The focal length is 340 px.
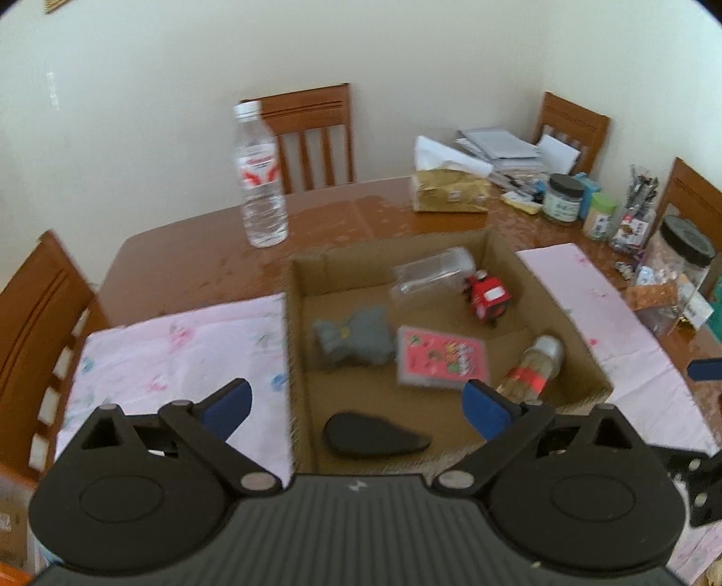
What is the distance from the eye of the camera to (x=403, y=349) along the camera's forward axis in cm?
28.9

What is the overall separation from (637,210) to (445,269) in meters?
0.389

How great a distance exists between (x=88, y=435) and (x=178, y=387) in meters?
0.288

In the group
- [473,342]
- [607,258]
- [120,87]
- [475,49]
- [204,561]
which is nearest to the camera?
[204,561]

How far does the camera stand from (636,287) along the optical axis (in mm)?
356

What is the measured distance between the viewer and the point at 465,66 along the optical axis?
1065 mm

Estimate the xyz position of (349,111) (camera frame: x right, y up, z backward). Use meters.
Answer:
(-0.030, 0.690, -1.067)

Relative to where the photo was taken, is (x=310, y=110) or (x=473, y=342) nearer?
(x=473, y=342)

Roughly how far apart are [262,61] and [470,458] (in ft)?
4.130

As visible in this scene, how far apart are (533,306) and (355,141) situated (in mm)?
1103

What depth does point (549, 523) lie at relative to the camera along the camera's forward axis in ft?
0.139

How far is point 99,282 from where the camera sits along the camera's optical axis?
1.236 meters

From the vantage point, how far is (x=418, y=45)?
0.982 m

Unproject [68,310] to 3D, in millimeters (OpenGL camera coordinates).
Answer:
(-488, -13, -411)

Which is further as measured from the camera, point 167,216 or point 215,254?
point 167,216

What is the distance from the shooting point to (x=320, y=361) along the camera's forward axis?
1.010 feet

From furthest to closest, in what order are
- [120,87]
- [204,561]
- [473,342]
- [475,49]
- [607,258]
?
[475,49]
[120,87]
[607,258]
[473,342]
[204,561]

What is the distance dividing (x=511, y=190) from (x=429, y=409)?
0.512 meters

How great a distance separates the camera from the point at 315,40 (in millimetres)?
898

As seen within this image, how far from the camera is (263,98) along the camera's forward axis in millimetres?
967

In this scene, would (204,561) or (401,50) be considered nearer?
(204,561)

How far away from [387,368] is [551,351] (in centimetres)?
15.5

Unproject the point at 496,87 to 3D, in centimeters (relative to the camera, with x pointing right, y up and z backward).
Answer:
(59.8, 93.5, -114.3)
